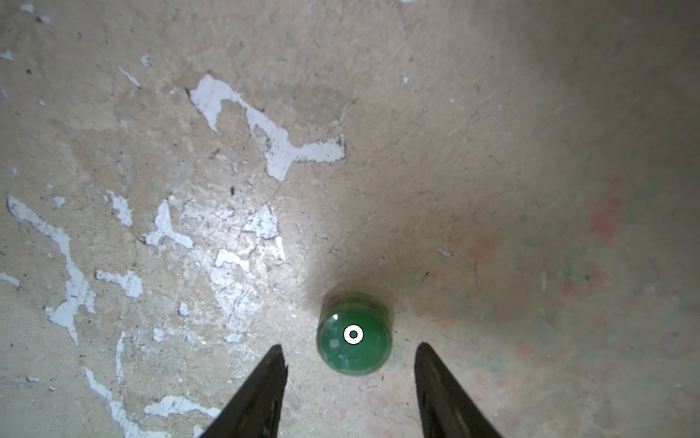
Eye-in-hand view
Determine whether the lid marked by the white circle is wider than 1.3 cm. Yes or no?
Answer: Yes.
